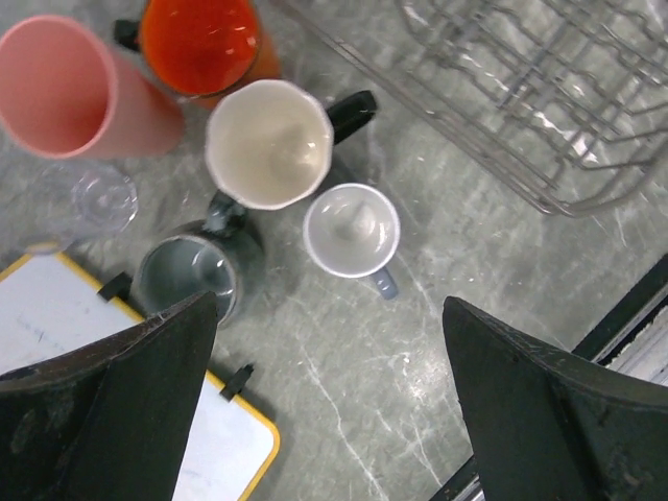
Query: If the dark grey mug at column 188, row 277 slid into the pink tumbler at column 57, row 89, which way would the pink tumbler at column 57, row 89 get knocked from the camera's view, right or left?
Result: left
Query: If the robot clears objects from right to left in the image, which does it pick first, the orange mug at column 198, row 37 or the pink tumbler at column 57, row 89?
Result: the orange mug
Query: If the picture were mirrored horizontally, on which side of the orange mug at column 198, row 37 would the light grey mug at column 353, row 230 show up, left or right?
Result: left
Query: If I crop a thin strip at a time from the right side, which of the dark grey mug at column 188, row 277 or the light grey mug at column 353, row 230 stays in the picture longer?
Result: the dark grey mug
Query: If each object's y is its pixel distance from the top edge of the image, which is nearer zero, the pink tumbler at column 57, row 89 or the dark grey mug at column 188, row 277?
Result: the pink tumbler
